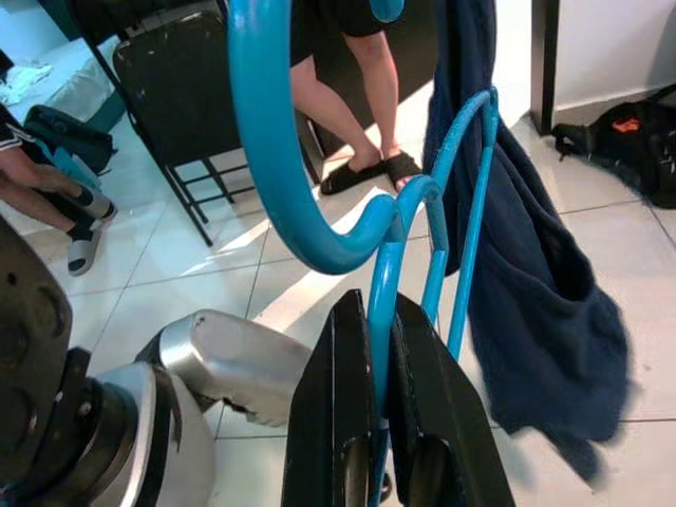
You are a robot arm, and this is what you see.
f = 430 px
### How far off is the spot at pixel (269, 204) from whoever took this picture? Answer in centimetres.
6.3

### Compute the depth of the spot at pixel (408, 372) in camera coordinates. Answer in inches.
2.9

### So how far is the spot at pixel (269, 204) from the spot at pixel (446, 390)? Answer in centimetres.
4.2

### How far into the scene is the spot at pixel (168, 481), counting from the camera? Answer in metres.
0.252

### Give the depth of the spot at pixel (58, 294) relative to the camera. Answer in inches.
8.1

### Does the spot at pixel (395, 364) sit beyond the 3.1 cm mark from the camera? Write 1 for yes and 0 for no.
1

